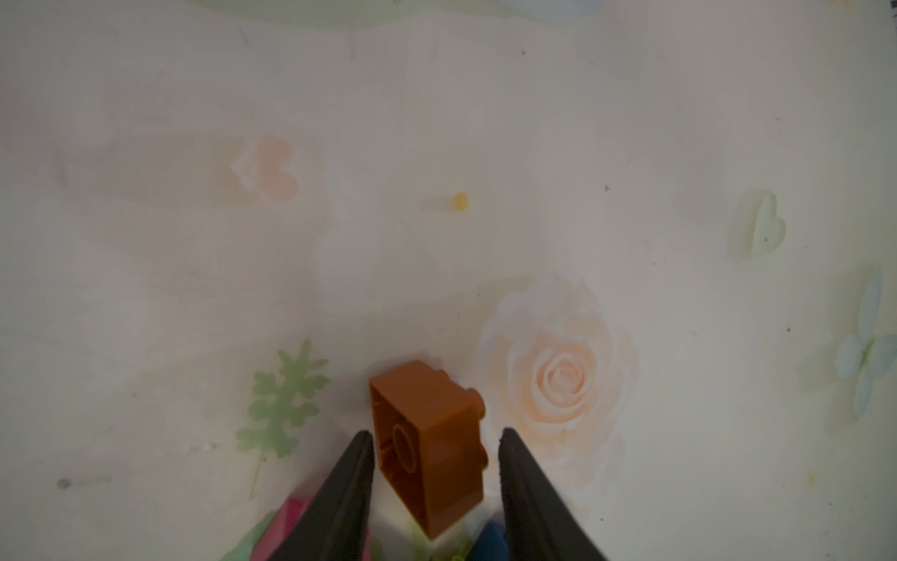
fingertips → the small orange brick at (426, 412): 19mm
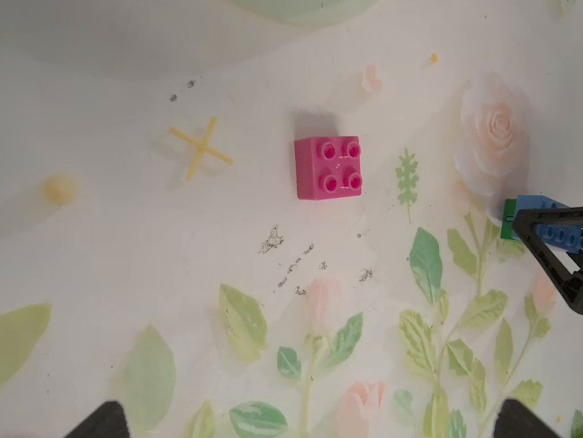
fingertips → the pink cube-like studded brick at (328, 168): 130mm
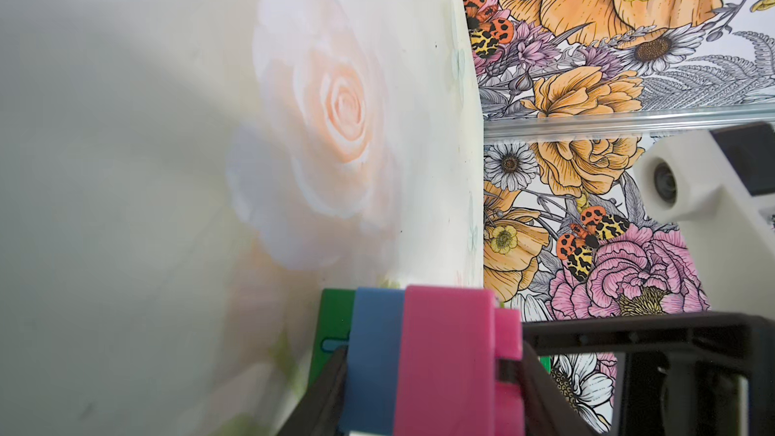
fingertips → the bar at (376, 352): 23mm
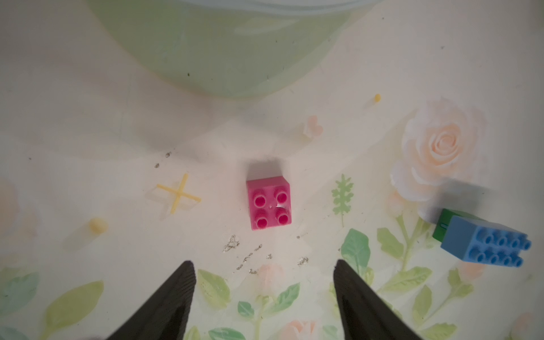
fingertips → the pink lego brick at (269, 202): 53mm
